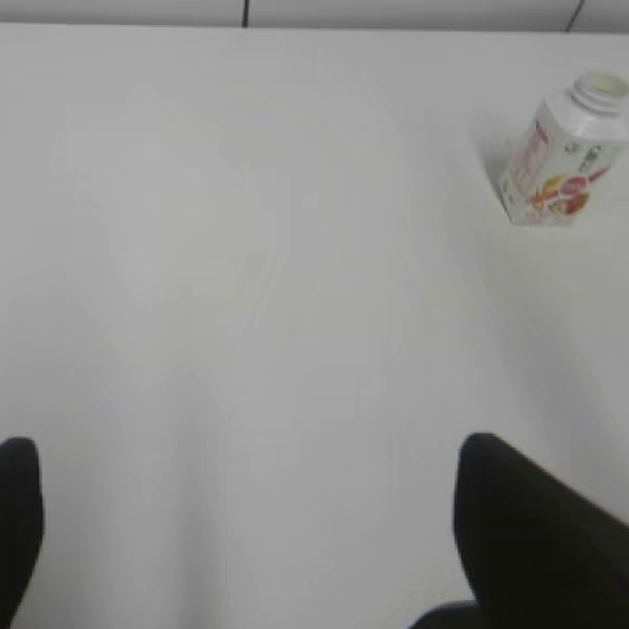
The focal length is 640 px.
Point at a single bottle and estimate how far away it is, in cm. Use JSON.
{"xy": [564, 169], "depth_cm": 40.9}
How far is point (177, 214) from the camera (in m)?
0.442
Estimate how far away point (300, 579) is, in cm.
30.0
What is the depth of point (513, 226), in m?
0.450
